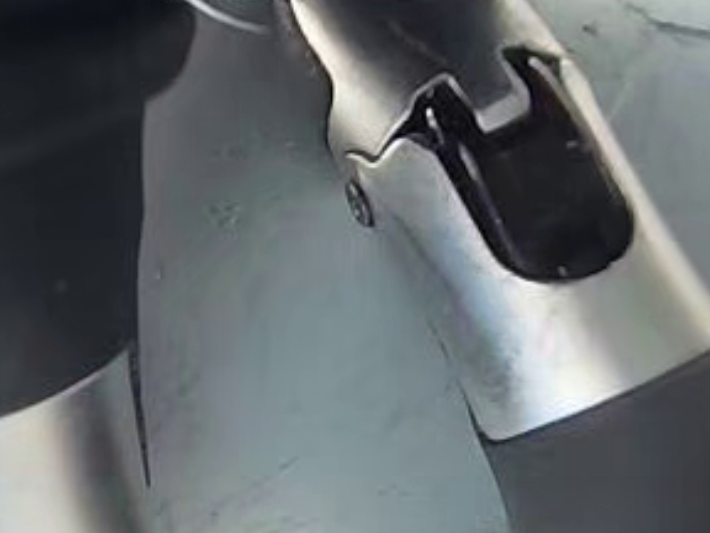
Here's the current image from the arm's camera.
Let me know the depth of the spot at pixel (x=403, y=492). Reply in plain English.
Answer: Around 92 millimetres.
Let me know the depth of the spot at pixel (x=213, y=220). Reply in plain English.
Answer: Around 75 millimetres.
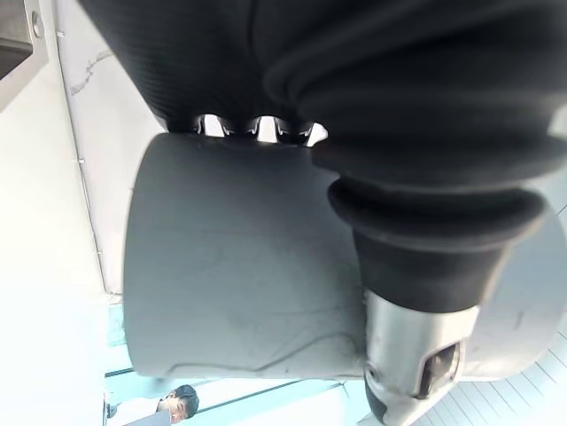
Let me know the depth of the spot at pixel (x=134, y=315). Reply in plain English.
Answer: Around 75 millimetres.
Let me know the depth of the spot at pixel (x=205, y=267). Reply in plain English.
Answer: Around 75 millimetres.
